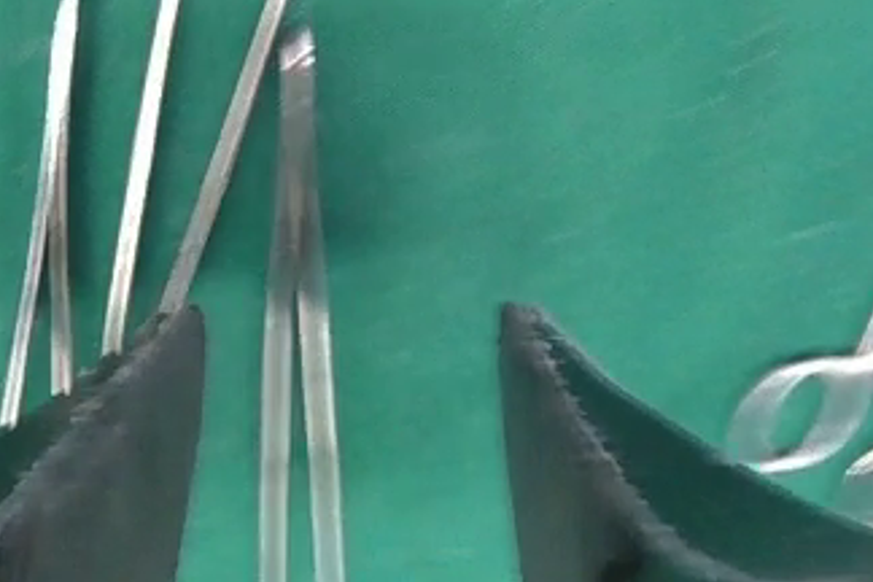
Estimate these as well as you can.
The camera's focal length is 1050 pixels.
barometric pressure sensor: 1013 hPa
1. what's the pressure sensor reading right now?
1013 hPa
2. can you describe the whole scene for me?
several thin silver metal tools are laid out on a green surface, mostly toward the left, with a tweezer-like one between the two dark gripper fingers. on the right edge there's a metal loop that looks like a scissor-style handle, only partly in view. the gripper's fingers come in from the bottom of the picture.
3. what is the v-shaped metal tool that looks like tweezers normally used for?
it's normally used for gripping and picking up small things.
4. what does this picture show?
a dark two-fingered gripper is over a green surface with several shiny metal instruments lying on it.
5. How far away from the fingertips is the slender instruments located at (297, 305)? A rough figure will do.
~4cm
